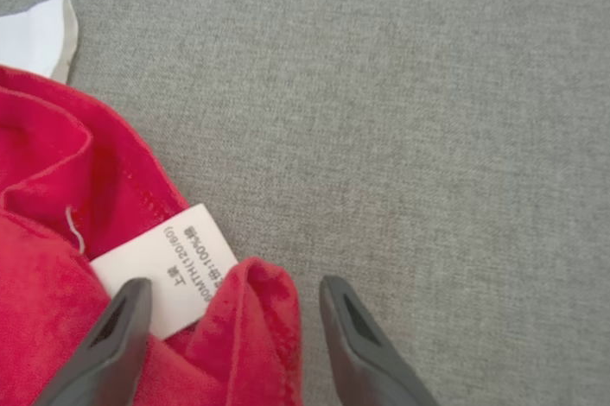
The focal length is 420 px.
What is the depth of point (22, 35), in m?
0.154
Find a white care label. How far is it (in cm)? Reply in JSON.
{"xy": [168, 266], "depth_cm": 10.1}
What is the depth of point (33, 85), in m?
0.106
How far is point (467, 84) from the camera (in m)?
0.134
